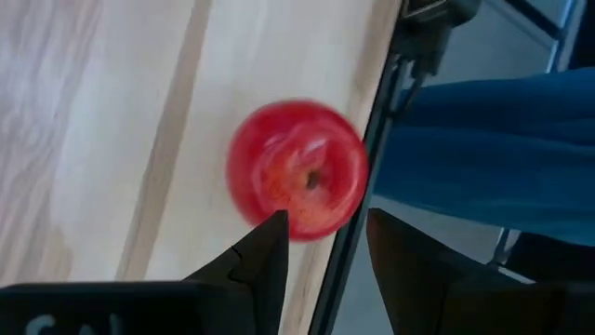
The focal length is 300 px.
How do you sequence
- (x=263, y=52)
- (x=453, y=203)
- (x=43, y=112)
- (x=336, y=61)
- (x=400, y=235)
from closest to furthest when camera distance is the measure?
(x=400, y=235)
(x=43, y=112)
(x=263, y=52)
(x=336, y=61)
(x=453, y=203)

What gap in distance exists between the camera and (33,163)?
0.16 meters

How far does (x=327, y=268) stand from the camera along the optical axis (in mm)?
238

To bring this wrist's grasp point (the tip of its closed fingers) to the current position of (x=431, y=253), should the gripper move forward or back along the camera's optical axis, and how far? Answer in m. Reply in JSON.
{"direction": "back", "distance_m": 0.039}

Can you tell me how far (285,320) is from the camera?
0.23 metres

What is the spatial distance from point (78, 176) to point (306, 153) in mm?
131

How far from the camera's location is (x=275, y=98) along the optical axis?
20.8cm

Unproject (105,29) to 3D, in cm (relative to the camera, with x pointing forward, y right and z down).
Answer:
(16.7, -11.0, -7.9)

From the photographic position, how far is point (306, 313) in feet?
0.77

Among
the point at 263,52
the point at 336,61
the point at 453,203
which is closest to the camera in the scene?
the point at 263,52

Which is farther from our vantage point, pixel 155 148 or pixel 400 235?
pixel 155 148

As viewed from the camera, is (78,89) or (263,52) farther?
(263,52)

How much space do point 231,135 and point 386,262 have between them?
14.2cm

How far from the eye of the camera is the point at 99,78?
0.554 ft

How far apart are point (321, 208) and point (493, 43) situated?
1550mm

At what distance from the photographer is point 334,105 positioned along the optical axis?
225 millimetres

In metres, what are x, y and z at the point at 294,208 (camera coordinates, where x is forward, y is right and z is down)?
(0.151, -0.003, 0.019)

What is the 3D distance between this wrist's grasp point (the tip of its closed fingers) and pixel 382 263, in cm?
2.7

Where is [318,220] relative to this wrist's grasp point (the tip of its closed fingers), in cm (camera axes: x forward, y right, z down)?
(4.4, -0.1, 0.6)

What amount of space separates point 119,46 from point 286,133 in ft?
0.37

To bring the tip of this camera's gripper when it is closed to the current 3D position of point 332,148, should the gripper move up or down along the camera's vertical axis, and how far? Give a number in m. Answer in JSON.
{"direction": "up", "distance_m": 0.030}

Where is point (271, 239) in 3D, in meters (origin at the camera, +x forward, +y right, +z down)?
(0.080, -0.008, 0.018)

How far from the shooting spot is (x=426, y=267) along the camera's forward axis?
6.6cm

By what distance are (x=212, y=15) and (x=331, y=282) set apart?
20.9 cm

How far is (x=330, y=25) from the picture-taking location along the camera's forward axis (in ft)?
0.71

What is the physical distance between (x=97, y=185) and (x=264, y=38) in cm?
13.8

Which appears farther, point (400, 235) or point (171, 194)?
point (171, 194)
